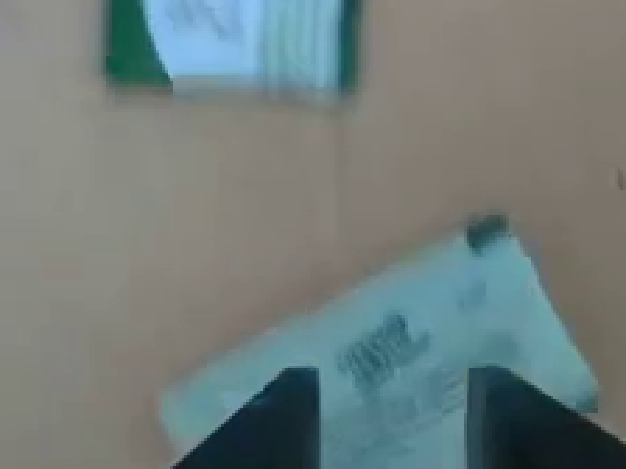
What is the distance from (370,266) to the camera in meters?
0.137

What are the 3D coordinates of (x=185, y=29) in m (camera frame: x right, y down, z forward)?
(-0.020, -0.031, 0.140)

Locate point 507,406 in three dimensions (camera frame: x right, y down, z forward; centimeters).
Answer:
(2.0, 1.8, 9.5)

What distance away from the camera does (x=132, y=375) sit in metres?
0.141

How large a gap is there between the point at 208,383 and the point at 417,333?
3.3 centimetres

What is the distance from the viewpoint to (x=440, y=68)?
0.136 metres

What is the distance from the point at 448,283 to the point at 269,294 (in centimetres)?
2.7

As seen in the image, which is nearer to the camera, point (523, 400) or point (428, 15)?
point (523, 400)

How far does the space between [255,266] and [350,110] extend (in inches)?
1.09

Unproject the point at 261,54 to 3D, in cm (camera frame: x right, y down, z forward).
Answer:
(-0.8, -2.7, 13.8)

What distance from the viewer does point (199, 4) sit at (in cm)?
14.0

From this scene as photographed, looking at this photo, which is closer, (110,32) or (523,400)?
(523,400)

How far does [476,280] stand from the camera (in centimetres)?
13.5

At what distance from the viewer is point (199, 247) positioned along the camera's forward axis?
14.0 centimetres

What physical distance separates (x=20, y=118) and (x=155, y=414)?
0.051 meters

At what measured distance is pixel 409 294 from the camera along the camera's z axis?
0.447ft

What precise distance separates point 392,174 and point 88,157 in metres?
0.048

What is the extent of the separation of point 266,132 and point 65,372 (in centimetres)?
4.9

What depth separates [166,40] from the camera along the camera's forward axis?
140 millimetres

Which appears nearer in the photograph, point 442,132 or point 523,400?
point 523,400

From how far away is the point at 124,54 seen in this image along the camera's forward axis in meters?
0.142
